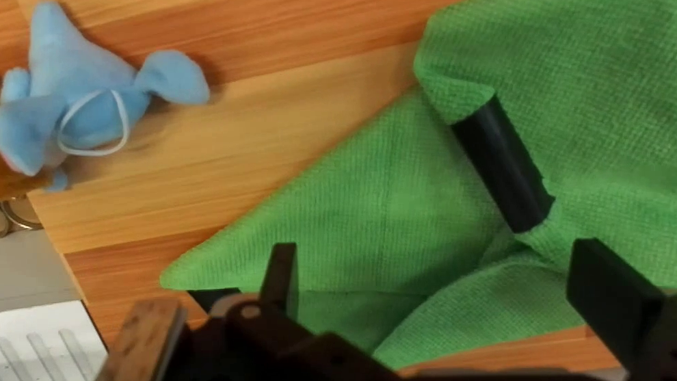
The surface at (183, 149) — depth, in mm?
225 millimetres
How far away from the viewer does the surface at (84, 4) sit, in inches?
8.0 inches
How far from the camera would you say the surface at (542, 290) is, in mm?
204 millimetres
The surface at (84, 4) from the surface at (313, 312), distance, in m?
0.160 metres
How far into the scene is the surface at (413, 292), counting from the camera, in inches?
8.9 inches
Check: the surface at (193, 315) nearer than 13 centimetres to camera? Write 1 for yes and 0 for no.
0
